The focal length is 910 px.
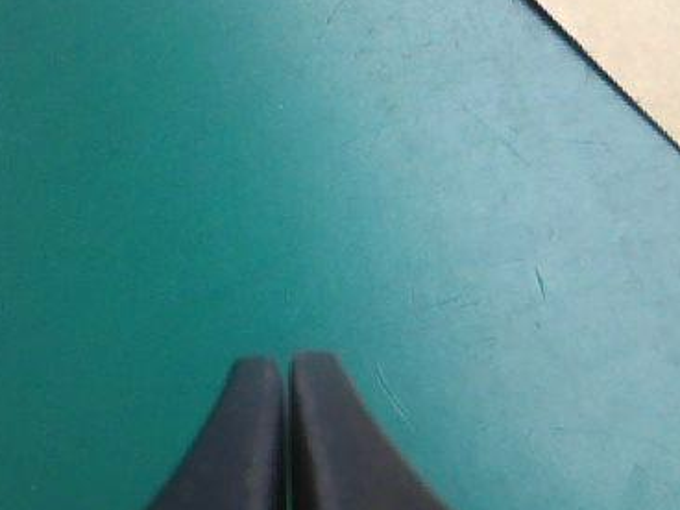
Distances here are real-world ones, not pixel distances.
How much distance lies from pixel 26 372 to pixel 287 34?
5.77 inches

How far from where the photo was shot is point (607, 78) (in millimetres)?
293

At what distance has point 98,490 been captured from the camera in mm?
285

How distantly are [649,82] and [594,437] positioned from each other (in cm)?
10.9

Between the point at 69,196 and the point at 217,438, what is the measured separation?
24.1 centimetres

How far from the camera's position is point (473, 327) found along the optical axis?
0.905 ft

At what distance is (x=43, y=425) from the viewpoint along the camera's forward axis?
29.4cm

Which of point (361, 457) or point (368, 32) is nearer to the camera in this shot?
point (361, 457)

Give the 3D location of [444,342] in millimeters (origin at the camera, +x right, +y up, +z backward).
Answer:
(31, -26, -276)

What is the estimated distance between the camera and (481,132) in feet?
0.96

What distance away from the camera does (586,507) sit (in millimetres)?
256

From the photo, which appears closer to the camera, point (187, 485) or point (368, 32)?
point (187, 485)

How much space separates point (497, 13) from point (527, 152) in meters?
0.05

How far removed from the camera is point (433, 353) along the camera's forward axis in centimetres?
27.6

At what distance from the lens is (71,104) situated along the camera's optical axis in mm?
330

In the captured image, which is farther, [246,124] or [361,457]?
[246,124]

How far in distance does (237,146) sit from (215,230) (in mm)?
31

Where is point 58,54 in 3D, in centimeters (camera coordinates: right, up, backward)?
(-10.8, 7.7, -33.9)

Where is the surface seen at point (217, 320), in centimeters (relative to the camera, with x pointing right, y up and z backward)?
(-3.9, -2.1, -29.3)

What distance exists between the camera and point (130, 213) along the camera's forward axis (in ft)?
1.02

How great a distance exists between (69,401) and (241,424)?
8.41 inches
